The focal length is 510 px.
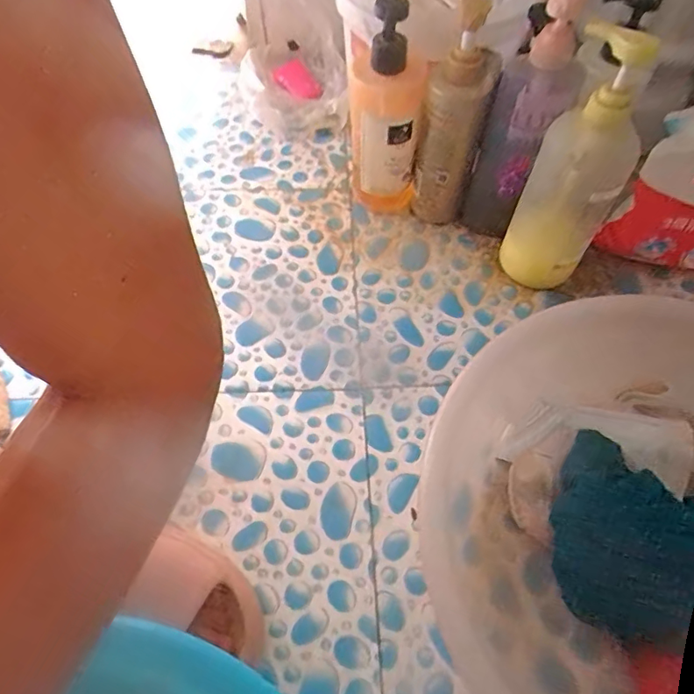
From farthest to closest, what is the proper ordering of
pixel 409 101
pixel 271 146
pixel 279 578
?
pixel 271 146
pixel 409 101
pixel 279 578

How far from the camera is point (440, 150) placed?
22.48 inches

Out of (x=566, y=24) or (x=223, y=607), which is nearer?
(x=223, y=607)

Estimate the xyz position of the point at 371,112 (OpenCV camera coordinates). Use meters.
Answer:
(0.027, -0.253, 0.546)

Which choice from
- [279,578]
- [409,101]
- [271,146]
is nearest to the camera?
[279,578]

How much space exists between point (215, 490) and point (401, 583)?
0.606 ft

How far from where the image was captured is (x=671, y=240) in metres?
0.559

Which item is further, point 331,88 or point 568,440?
point 331,88

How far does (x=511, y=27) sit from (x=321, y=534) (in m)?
0.546

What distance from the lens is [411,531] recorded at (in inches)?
17.75

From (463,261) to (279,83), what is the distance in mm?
423

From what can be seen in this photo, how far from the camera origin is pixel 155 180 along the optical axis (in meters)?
0.174

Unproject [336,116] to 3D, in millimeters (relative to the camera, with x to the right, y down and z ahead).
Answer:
(-16, -331, 724)

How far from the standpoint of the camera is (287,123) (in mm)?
723

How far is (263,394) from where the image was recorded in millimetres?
518

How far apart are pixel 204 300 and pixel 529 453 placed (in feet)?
1.097

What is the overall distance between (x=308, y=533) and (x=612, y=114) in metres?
0.452

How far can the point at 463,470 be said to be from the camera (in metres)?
0.484

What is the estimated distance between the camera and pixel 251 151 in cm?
70.6

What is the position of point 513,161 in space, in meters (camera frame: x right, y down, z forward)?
(0.180, -0.200, 0.544)

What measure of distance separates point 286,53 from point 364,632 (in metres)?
0.822

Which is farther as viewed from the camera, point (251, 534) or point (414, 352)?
point (414, 352)

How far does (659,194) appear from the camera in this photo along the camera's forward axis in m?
0.513
